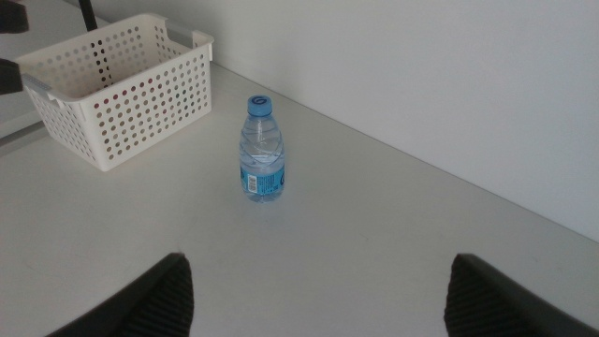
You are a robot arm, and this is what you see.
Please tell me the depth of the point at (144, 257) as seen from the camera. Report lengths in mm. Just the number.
558
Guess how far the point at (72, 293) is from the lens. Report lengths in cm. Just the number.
52
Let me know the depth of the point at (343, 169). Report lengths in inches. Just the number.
28
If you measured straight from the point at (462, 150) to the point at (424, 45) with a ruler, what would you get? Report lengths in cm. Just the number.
17
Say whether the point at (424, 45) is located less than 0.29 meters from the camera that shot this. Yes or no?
no
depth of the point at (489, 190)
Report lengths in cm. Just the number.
67
